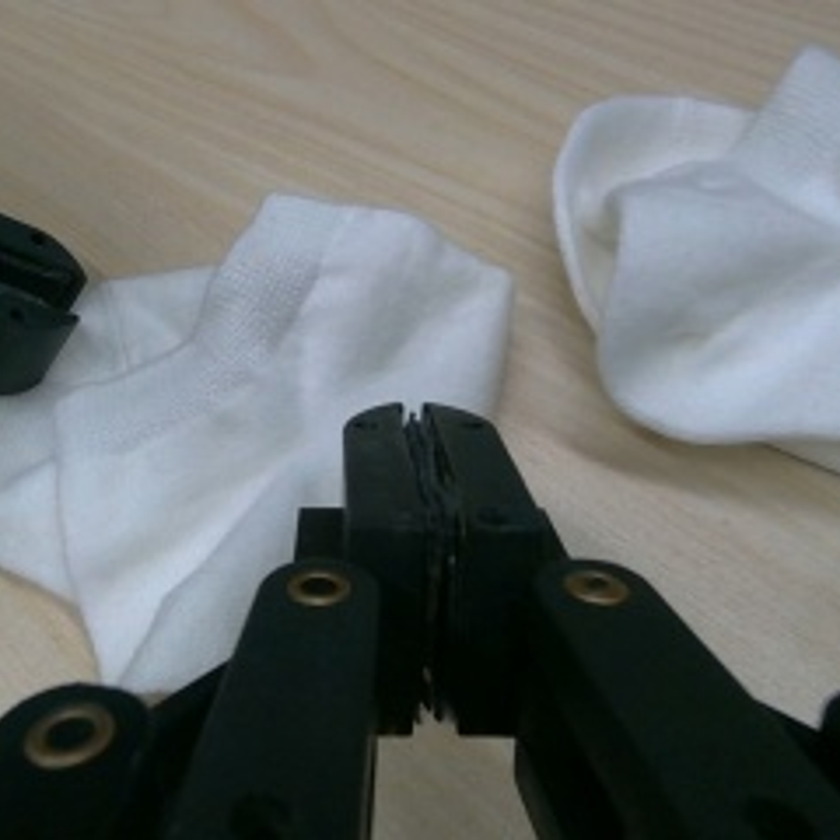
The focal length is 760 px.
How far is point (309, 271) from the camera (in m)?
0.133
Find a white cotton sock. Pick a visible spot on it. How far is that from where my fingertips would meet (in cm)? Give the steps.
Where the fingertips would meet: at (405, 463), depth ~ 11.2 cm
White cotton sock: at (131, 477), depth ~ 13.0 cm
Ahead = object depth - fingertip depth = 13.0 - 11.2 = 1.8 cm
Right of the fingertips ~ -4.5 cm
Down from the fingertips ~ 0.3 cm
Distance = sqrt(ahead**2 + right**2 + down**2) = sqrt(1.8**2 + (-4.5)**2 + 0.3**2) = 4.9 cm
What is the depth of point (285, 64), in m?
0.208
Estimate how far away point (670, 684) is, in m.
0.056
